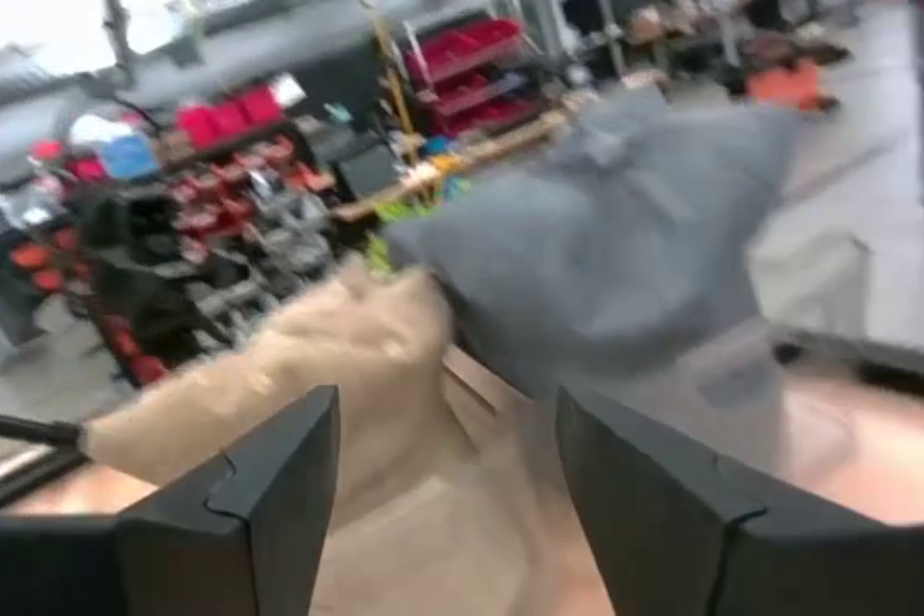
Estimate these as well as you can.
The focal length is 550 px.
Is the tan hats at (x=284, y=377) still farther away than 10in along the line the tool tip is pointing? True or false?
False.

What lateral offset do the fingertips have to make up to be aligned with the tan hats at (x=284, y=377) in inches?
Left by 2.3in.

